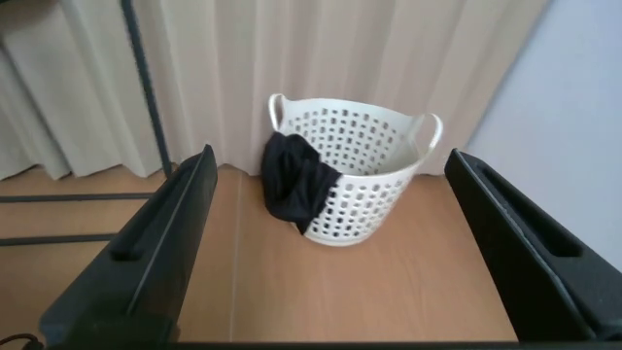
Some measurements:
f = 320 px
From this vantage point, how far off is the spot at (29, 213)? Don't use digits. Ninety-five centimetres
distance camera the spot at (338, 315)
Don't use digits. Eighty-two centimetres
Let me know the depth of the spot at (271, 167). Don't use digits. Seventy-seven centimetres
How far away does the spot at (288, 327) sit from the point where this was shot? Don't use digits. Seventy-eight centimetres
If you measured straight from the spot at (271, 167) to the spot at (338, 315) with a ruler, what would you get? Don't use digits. Forty-three centimetres
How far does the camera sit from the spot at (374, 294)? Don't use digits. Eighty-eight centimetres
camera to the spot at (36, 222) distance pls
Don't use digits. Ninety-three centimetres
